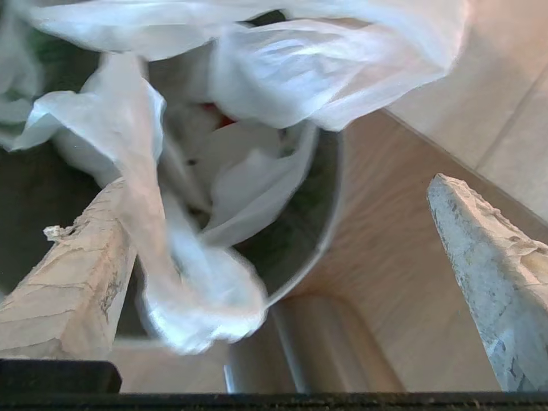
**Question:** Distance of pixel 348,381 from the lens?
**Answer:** 441 mm

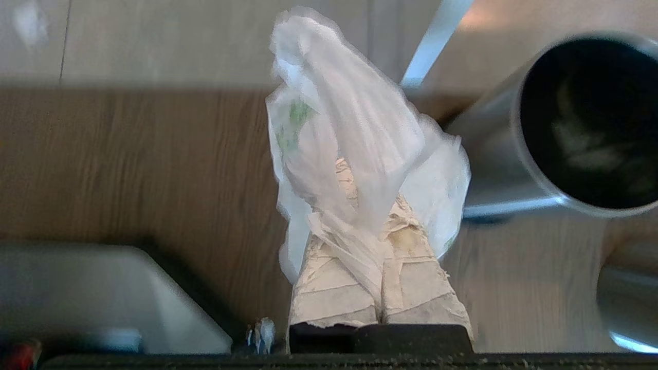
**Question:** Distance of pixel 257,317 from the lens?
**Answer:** 614 mm

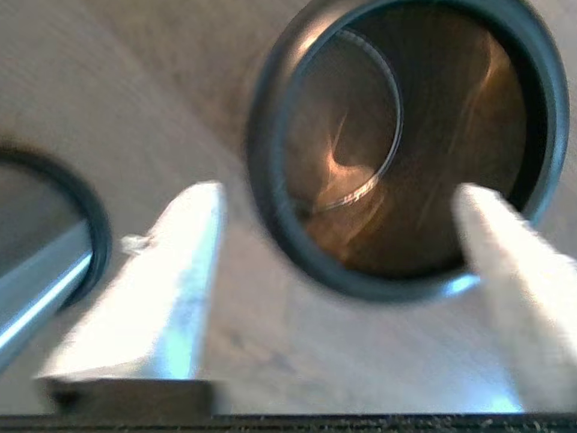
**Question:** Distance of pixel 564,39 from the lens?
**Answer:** 570 mm

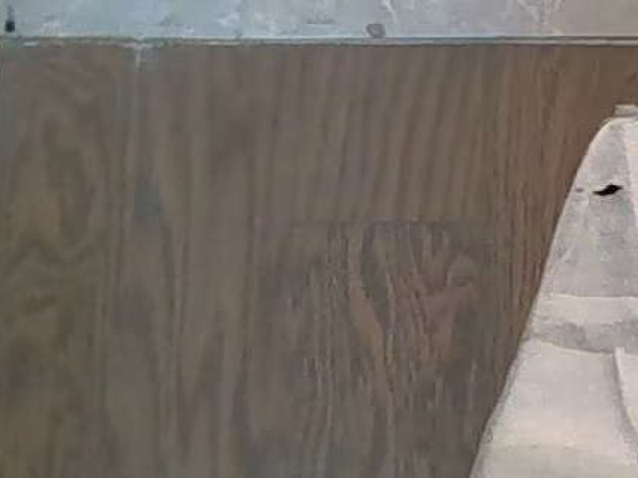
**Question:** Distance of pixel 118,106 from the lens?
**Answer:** 741 mm

